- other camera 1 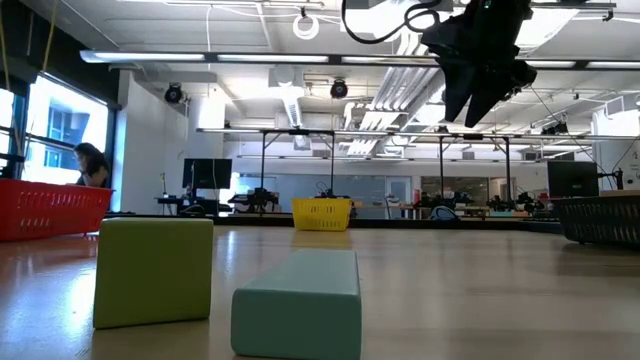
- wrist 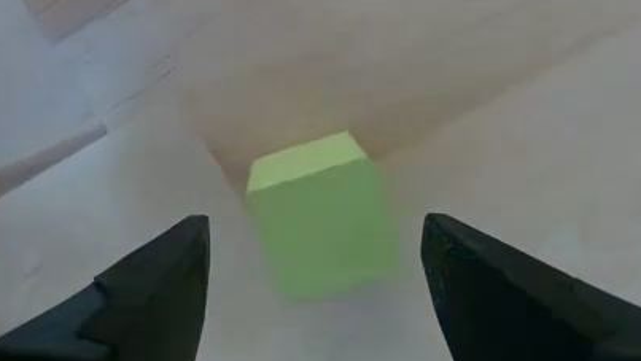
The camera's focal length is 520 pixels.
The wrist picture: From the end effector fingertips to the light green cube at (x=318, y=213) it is 1 centimetre.
